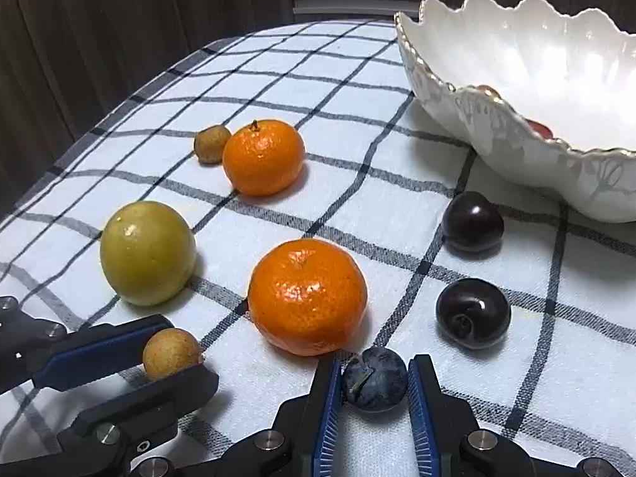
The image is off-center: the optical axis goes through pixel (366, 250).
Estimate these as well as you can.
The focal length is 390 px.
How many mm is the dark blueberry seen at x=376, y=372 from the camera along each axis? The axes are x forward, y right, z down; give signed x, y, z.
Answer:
(117, 1, 34)
